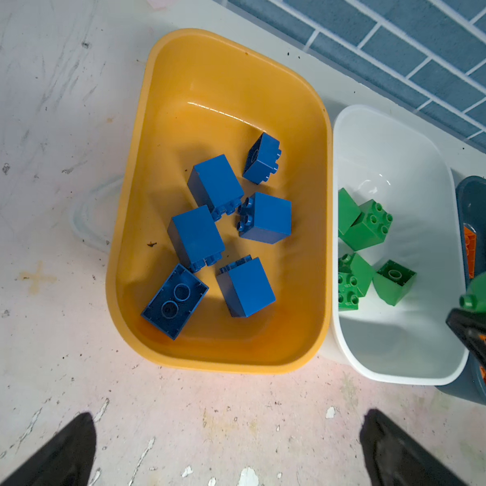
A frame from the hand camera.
[request] Does the left half of the photo contain more or less of the white tub located at (397,345) than the right half?
[reply] less
[request] If the left and right halves of the photo were swapped, would the part of the white tub located at (397,345) end up in the right half?
[reply] no
